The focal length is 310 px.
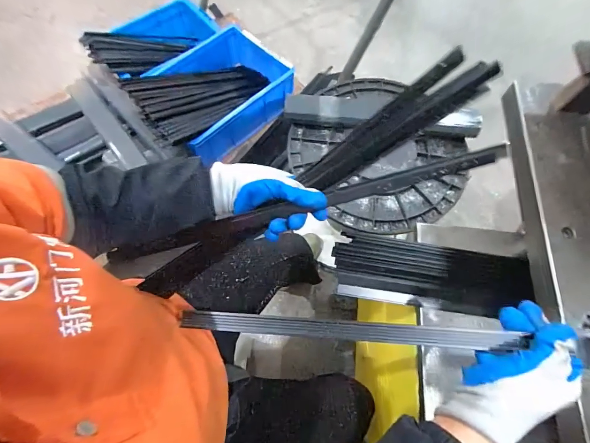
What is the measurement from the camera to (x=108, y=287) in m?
0.24

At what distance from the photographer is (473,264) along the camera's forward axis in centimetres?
46.6

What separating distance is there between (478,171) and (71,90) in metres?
1.58

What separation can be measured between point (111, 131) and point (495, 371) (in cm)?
128.1

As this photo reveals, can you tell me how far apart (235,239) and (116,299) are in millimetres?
192

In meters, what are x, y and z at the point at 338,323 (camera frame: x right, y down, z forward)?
(0.044, 0.104, 0.319)

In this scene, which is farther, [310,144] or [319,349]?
[319,349]

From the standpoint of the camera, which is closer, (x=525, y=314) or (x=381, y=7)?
(x=525, y=314)

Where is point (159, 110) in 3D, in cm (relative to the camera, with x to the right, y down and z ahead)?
(-43.9, -35.9, 101.0)

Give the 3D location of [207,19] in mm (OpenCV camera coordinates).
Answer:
(-347, -798, 1237)

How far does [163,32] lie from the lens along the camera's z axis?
4.369 feet

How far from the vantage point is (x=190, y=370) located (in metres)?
0.29

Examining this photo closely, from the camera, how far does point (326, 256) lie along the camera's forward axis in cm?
121.9

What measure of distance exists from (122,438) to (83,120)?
1236 mm

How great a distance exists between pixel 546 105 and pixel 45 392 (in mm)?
702

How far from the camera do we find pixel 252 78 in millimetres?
1247

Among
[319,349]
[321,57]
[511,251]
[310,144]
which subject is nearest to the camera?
[511,251]

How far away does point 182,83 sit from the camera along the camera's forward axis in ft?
3.61

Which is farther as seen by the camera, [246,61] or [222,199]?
[246,61]

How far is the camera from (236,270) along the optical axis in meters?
0.57

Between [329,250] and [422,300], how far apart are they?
749 millimetres

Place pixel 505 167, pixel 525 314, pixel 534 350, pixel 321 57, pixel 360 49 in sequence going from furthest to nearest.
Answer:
pixel 321 57 > pixel 505 167 > pixel 360 49 > pixel 525 314 > pixel 534 350

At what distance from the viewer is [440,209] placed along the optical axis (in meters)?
0.81
